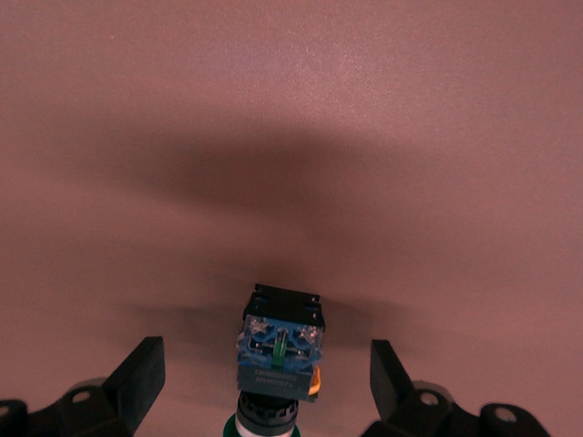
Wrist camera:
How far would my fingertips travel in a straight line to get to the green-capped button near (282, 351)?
0.6 in

